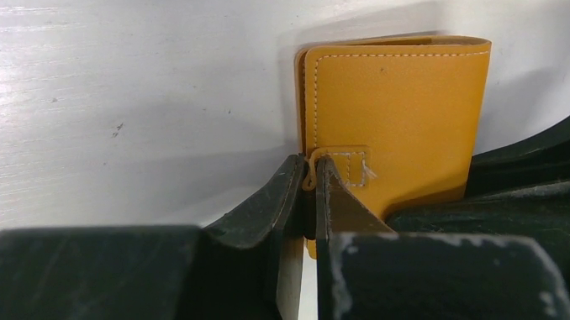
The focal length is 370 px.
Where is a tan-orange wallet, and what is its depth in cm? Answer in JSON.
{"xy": [390, 91], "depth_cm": 13.9}
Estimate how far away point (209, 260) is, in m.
0.04
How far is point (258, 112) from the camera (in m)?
0.14
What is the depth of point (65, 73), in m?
0.10
